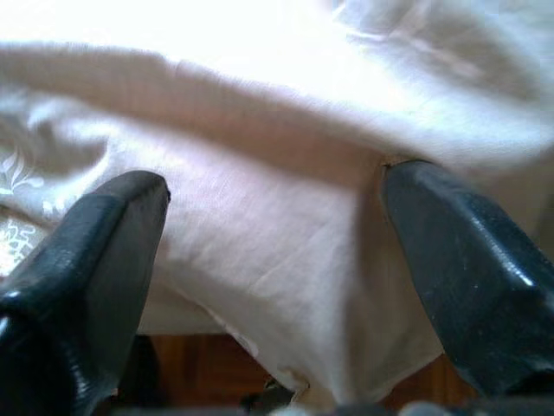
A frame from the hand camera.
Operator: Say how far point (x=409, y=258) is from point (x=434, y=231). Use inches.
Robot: 0.5
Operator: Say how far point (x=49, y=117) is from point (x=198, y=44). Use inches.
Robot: 3.4
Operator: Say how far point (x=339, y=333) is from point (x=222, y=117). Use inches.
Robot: 3.4
